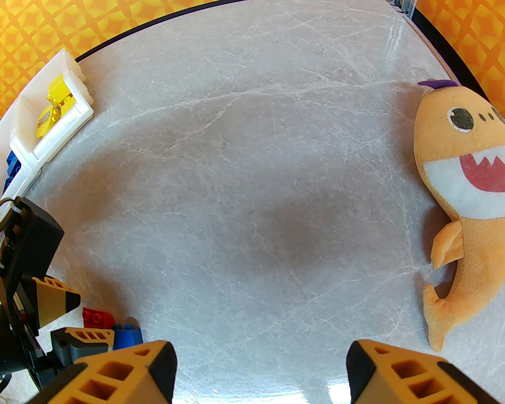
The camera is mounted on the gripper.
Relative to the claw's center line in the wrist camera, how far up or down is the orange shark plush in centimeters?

Up: 7.7 cm

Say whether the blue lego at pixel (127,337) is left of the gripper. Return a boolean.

True

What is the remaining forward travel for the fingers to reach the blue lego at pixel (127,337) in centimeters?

7.1 cm

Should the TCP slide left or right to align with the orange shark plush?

Right

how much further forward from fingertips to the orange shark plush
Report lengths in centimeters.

10.1 cm

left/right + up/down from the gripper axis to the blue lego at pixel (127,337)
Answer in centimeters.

Left: 11.9 cm, down: 10.6 cm

